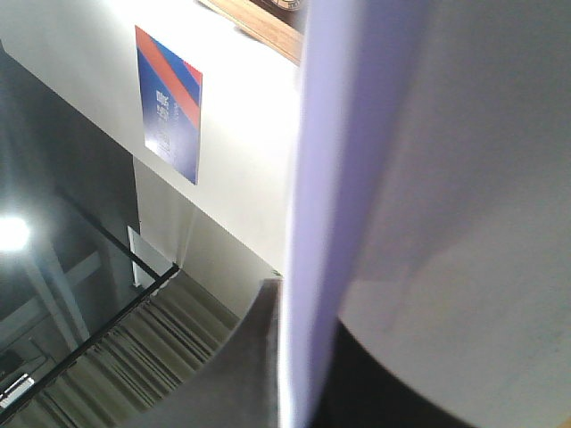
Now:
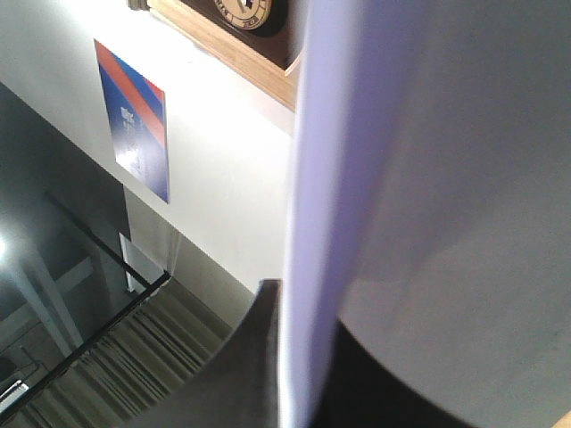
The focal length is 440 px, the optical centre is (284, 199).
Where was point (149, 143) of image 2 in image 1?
[182, 125]
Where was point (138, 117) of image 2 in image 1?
[173, 100]
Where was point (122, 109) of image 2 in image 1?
[157, 92]
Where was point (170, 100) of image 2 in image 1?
[207, 81]
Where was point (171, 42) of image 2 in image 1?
[214, 25]
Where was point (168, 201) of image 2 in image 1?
[195, 183]
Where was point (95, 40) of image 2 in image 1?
[136, 26]
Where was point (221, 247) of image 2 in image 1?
[247, 225]
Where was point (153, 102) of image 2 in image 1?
[191, 84]
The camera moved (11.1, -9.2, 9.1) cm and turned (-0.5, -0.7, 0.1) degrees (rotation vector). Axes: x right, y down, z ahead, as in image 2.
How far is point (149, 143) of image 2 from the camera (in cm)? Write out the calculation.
In image 1: (182, 125)
Lens distortion: small
Without the rotation = (182, 125) rotated by (0.5, 0.7, -0.1) degrees = (187, 121)
Parallax in x = 187 - 149 = 38 px
Pixels from centre = 187 - 284 = -97 px
Depth = (focal length * move right - pixels from centre * move ahead) / parallax = (440 * 11.1 - (-97) * 9.1) / 38 = (4884 - (-882.7)) / 38 = 5766.7 / 38 = 151.8 cm
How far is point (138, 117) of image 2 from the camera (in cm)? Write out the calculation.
In image 1: (173, 100)
Lens distortion: small
Without the rotation = (173, 100) rotated by (0.5, 0.7, -0.1) degrees = (178, 96)
Parallax in x = 178 - 138 = 40 px
Pixels from centre = 178 - 284 = -106 px
Depth = (focal length * move right - pixels from centre * move ahead) / parallax = (440 * 11.1 - (-106) * 9.1) / 40 = (4884 - (-964.6)) / 40 = 5848.6 / 40 = 146.2 cm
